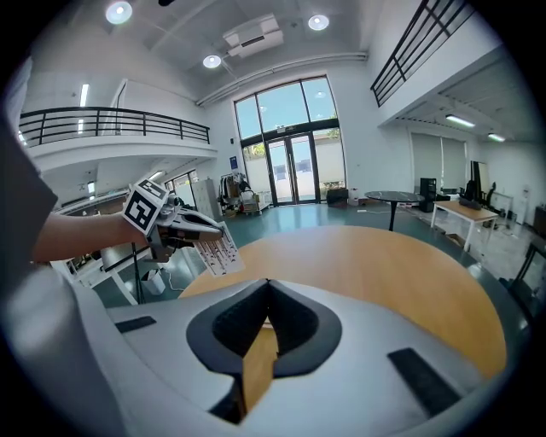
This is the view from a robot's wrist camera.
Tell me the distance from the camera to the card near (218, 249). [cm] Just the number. 27
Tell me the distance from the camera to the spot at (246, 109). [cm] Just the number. 359
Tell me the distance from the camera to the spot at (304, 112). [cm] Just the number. 313
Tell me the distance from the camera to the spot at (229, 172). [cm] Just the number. 433
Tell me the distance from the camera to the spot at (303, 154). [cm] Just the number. 364
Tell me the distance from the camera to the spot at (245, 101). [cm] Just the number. 349
